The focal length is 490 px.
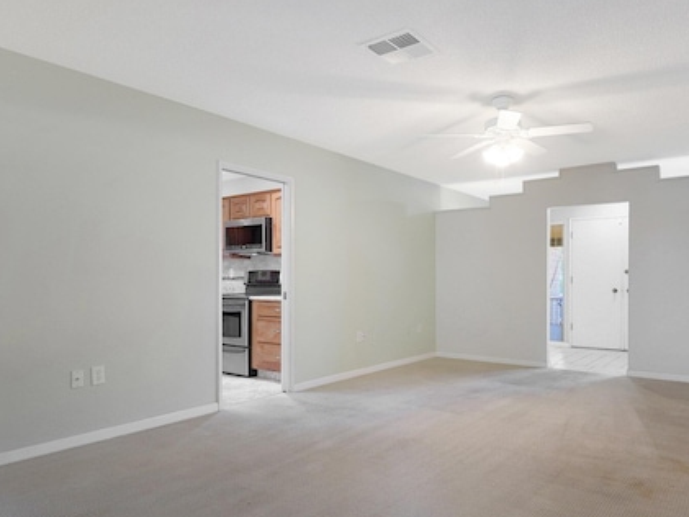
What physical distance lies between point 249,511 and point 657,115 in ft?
13.8

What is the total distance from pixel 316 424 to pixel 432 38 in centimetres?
277

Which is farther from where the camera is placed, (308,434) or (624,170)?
(624,170)

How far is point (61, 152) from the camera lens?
3.43 meters

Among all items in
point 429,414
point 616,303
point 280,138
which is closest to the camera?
point 429,414

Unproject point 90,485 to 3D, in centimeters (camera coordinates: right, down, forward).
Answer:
(-134, 122, 272)

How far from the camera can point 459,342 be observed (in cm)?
669

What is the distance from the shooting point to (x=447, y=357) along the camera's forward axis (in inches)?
264

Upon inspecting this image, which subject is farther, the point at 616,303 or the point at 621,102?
the point at 616,303

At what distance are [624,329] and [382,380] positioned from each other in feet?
14.7

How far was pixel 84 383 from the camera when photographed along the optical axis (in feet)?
11.3

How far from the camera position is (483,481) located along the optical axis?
8.28 feet

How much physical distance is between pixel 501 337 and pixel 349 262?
2372 millimetres

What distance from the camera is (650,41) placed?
8.99 feet

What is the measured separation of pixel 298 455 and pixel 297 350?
6.12ft

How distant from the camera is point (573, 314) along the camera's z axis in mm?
7705

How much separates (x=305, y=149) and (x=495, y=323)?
11.0 feet

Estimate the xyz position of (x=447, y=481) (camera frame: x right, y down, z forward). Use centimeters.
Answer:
(57, 122, 255)

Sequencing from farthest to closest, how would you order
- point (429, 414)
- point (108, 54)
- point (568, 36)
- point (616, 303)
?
point (616, 303)
point (429, 414)
point (108, 54)
point (568, 36)

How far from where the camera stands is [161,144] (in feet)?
12.9

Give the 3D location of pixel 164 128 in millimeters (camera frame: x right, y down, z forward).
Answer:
(-1336, -973, 3968)

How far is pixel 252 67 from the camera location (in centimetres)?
336
